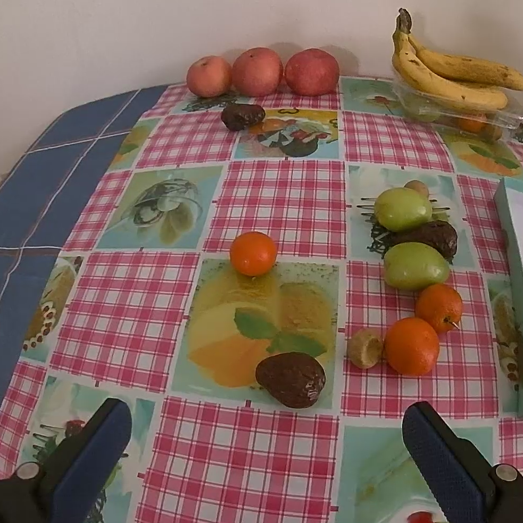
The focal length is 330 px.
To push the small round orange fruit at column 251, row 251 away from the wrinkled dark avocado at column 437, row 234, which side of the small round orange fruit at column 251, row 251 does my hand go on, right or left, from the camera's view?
Right

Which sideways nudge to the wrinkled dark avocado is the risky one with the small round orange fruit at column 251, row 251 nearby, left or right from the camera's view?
Left

